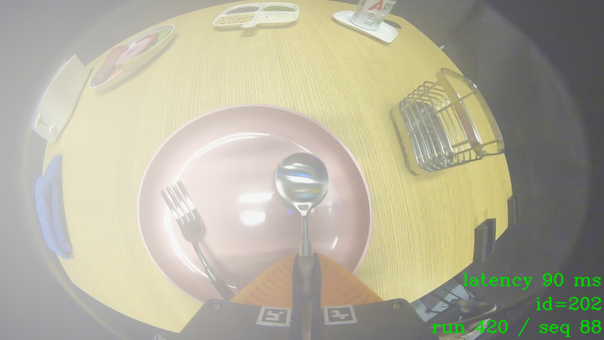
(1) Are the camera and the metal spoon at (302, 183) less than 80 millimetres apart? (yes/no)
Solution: no
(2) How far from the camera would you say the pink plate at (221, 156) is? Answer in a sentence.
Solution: The range from the camera to the pink plate at (221, 156) is 158 millimetres.
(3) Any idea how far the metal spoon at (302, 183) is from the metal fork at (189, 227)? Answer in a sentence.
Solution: distance from the metal spoon at (302, 183) to the metal fork at (189, 227) is roughly 109 millimetres
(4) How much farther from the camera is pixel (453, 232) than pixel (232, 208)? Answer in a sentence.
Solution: The additional distance from the camera to pixel (453, 232), beyond pixel (232, 208), is 32 millimetres.
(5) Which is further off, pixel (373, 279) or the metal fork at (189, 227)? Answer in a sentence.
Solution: Of the pair pixel (373, 279) and the metal fork at (189, 227), the one farther out is pixel (373, 279).
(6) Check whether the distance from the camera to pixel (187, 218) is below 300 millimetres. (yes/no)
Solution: yes
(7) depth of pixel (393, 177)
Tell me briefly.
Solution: Pixel (393, 177) has a depth from the camera of 192 millimetres.
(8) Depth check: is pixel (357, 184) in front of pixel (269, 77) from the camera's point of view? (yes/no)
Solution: yes
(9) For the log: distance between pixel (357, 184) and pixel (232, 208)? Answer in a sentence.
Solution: Pixel (232, 208) lies at a distance from pixel (357, 184) of about 110 millimetres.
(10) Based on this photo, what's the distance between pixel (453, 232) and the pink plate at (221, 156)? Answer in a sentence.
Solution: The distance from pixel (453, 232) to the pink plate at (221, 156) is 302 millimetres.
